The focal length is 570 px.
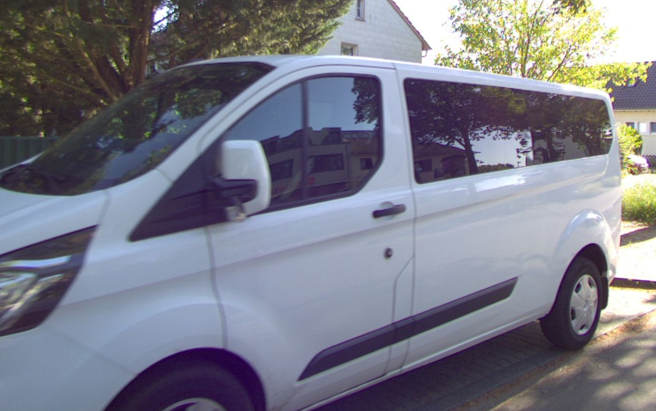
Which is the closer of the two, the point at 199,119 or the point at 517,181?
the point at 199,119

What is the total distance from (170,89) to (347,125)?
1.00 metres

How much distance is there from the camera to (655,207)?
10.4 metres

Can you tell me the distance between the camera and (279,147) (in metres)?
2.55

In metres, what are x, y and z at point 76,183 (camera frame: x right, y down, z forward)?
(-1.05, -0.10, 2.42)

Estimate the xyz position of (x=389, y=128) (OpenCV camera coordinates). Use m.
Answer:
(0.33, -0.39, 2.98)

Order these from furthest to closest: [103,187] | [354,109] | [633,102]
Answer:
[633,102] → [354,109] → [103,187]

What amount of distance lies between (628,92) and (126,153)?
1648 inches

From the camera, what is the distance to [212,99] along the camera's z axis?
247 centimetres

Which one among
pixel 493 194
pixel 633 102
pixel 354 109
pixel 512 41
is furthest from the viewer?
pixel 633 102

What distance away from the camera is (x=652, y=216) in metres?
10.2

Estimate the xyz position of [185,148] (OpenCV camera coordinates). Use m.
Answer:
(-0.58, -0.23, 2.34)

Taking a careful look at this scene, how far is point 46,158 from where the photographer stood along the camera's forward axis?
2.93 m

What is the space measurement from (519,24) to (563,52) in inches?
137

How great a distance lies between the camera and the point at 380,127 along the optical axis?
2.94 meters

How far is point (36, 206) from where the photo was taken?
2205 mm

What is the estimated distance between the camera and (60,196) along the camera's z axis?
2.24 meters

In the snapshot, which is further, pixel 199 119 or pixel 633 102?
pixel 633 102

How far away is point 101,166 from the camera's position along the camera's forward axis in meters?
2.36

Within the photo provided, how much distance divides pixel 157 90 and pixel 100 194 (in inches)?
35.6

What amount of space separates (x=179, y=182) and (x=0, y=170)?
1.40 metres

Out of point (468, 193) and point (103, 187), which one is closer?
point (103, 187)

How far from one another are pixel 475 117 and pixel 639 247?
5.47 meters
